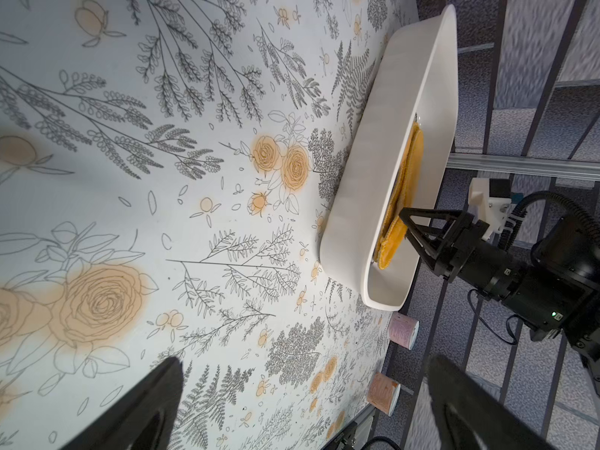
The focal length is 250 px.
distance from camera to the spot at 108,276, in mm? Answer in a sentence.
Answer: It's about 138 mm away.
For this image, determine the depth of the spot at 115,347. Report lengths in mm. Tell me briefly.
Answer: Maybe 148 mm.
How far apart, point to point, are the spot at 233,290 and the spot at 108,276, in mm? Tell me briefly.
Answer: Somewhere around 93 mm.
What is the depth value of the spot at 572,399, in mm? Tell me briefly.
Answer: Somewhere near 573 mm.
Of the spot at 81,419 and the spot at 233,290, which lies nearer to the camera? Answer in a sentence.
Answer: The closer one is the spot at 81,419.
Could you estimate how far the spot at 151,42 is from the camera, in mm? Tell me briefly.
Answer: Depth: 131 mm.
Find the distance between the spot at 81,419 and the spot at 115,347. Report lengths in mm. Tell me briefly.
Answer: Roughly 38 mm in a straight line.
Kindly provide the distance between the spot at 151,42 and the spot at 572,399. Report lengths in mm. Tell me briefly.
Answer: roughly 947 mm
